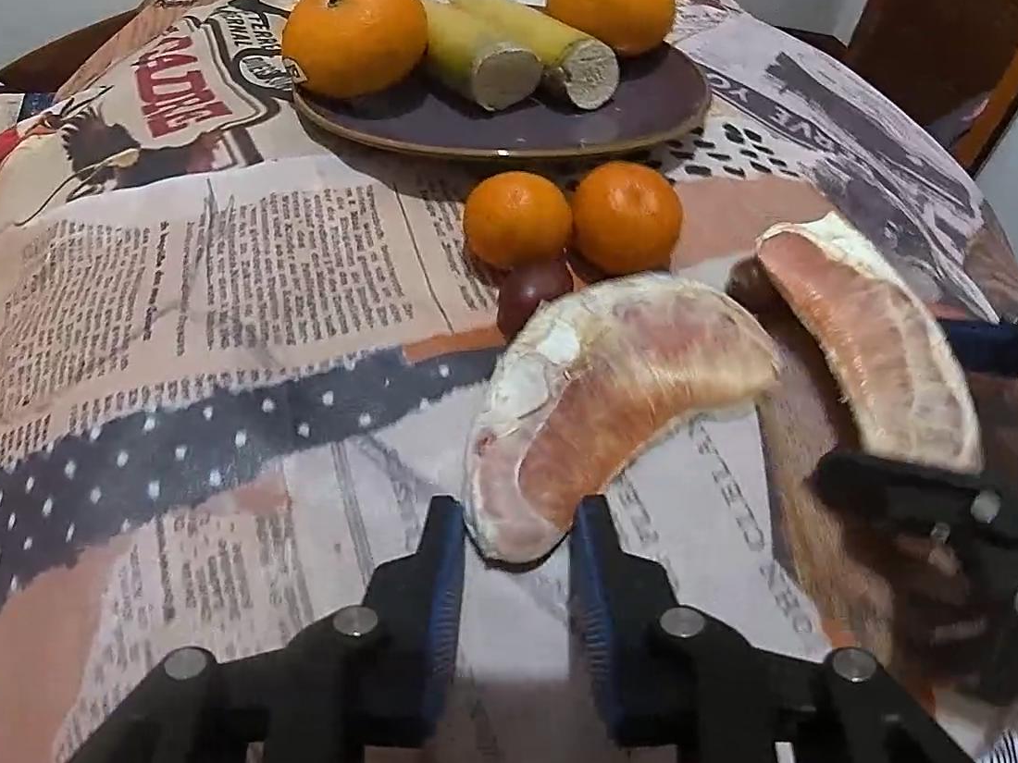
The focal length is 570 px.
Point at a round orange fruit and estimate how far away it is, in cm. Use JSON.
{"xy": [359, 30], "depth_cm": 18.9}
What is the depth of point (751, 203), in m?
0.212
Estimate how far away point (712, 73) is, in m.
0.278
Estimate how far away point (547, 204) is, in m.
0.165
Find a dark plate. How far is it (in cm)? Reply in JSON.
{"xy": [662, 97], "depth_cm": 24.2}
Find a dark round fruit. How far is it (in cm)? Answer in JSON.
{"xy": [544, 281], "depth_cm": 16.1}
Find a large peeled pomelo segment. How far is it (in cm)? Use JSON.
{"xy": [615, 361], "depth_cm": 13.9}
